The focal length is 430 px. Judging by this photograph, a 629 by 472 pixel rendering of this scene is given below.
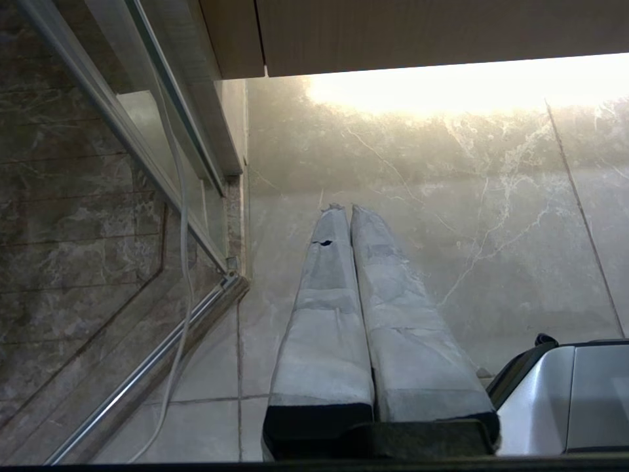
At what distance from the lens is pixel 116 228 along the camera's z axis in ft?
2.214

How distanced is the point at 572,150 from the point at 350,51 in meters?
0.484

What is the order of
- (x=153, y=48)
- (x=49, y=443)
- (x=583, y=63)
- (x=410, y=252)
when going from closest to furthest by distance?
1. (x=153, y=48)
2. (x=49, y=443)
3. (x=410, y=252)
4. (x=583, y=63)

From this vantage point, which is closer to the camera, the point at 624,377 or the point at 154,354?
the point at 624,377

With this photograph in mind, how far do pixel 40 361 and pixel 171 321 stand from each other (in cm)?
19.0

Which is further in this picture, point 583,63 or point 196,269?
point 583,63

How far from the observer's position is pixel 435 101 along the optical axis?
80.3 cm

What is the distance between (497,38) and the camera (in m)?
0.534

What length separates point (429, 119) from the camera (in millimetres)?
788

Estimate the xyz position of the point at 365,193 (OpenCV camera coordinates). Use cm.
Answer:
(8.9, -7.4, 73.4)

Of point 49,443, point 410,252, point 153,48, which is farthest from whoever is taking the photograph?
point 410,252

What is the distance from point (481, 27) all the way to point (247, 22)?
0.282 metres

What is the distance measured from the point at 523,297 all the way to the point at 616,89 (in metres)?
0.475

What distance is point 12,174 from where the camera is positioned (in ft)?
2.338

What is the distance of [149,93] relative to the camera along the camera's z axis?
37.5 cm

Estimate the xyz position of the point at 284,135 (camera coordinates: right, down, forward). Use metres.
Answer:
(-0.056, -0.185, 0.781)

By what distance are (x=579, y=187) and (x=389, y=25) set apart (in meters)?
0.467

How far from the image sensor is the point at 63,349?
59.2 cm

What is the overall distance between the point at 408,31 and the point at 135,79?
1.096 ft

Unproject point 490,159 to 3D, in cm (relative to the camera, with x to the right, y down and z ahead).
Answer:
(31.5, -13.6, 75.5)

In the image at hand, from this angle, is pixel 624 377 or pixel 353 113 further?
pixel 353 113

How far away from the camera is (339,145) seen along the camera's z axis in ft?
2.528

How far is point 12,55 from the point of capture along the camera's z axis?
80.0cm
